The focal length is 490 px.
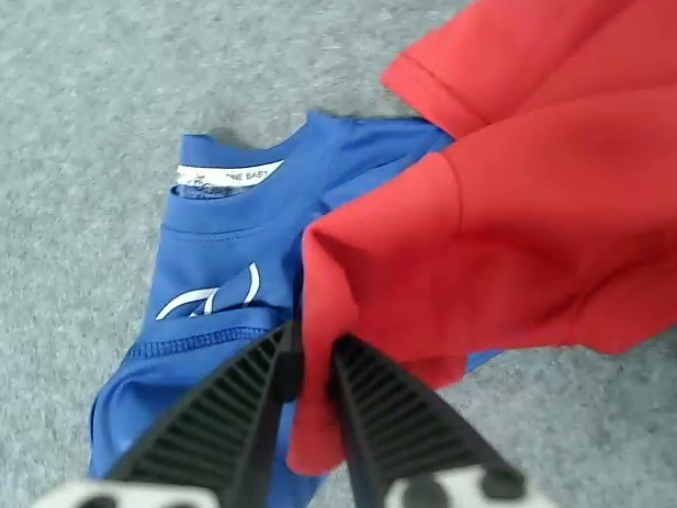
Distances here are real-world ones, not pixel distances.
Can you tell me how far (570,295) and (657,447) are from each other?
0.087 meters

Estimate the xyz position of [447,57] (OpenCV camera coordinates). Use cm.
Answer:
(5.2, -9.4, 23.8)

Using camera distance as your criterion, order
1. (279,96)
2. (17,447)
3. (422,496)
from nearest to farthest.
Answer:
1. (422,496)
2. (279,96)
3. (17,447)

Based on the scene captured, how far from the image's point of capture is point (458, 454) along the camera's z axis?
0.084 m

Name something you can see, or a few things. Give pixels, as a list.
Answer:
- red shirt (517, 206)
- blue shirt (210, 284)

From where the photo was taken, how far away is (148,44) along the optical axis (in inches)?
12.68

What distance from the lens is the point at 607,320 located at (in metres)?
0.177

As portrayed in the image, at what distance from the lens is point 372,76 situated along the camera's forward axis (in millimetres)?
266

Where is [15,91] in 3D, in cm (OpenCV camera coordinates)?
(-23.6, -11.9, 36.2)

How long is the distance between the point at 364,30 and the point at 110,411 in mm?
231

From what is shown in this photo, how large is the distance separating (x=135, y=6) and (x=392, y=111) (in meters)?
0.199

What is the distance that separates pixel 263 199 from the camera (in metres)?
0.265

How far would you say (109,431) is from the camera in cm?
22.8

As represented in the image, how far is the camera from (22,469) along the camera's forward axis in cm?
32.4

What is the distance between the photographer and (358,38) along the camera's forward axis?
271 millimetres

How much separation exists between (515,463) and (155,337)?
0.565 ft

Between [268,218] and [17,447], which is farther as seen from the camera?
[17,447]

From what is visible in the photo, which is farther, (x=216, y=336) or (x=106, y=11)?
(x=106, y=11)
